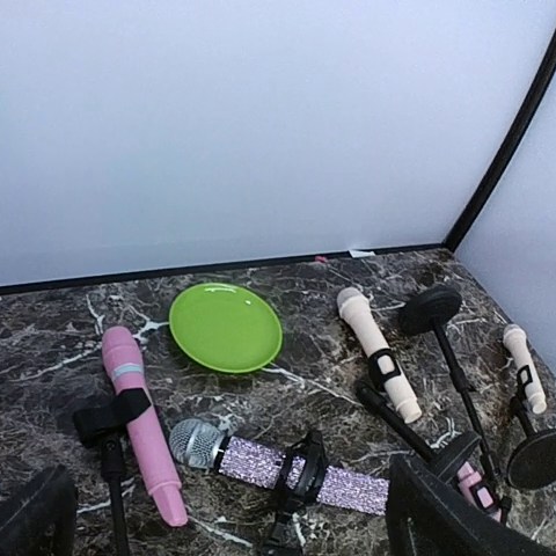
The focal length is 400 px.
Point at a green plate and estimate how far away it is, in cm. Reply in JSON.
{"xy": [225, 327], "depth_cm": 52.3}
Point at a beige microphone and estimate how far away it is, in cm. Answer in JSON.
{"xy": [387, 375], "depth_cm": 46.9}
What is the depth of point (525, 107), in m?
0.653
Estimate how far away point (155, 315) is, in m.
0.522
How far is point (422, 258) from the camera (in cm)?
79.7
